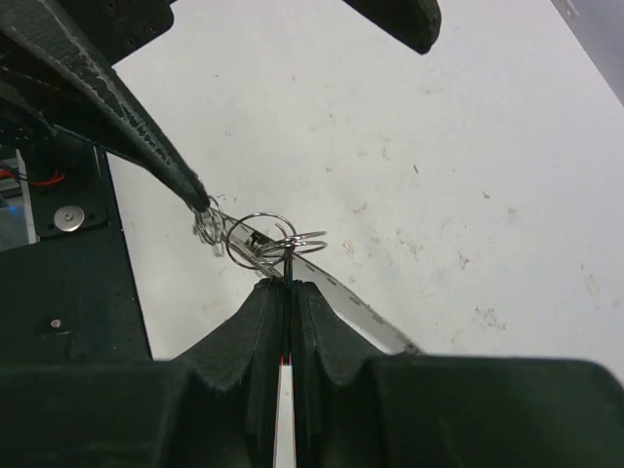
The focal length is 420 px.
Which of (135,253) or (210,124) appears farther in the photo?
(210,124)

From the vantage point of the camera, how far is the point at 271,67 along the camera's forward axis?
1.789 feet

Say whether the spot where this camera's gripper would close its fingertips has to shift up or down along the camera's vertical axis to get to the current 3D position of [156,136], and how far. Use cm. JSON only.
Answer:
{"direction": "up", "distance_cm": 4.3}

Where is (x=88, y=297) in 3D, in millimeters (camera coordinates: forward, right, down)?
(404, -219, 62)

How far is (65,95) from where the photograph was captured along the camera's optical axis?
0.127 meters

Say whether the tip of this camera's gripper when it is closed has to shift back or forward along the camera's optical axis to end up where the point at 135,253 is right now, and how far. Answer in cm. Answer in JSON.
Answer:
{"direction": "forward", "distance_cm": 28.1}

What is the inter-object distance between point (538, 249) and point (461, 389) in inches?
21.61

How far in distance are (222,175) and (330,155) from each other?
0.429 ft

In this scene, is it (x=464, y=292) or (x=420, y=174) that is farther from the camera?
(x=420, y=174)

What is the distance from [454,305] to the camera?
470 millimetres

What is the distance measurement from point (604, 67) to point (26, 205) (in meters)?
0.817

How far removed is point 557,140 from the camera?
583 millimetres

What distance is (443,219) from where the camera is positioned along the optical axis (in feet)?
1.663

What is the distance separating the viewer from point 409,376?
0.110ft

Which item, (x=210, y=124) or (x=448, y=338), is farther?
(x=210, y=124)

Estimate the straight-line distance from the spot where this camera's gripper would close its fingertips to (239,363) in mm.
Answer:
76

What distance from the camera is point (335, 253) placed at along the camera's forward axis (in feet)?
1.536

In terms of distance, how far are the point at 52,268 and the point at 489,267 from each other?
471 millimetres

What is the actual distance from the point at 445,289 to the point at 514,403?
0.465 m

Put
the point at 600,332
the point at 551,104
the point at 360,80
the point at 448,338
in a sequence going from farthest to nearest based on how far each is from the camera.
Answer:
the point at 551,104, the point at 360,80, the point at 600,332, the point at 448,338

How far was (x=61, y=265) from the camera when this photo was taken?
1.344 feet

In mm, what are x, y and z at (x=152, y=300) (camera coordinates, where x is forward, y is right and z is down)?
(416, -159, 67)

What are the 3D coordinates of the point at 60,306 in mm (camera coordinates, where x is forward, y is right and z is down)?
(396, -242, 70)

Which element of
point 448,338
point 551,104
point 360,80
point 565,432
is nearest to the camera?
point 565,432

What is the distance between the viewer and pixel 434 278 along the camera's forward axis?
1.570 ft

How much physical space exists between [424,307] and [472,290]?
0.063 m

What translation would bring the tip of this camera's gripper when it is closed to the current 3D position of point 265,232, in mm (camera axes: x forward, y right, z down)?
(314, -42, -20)
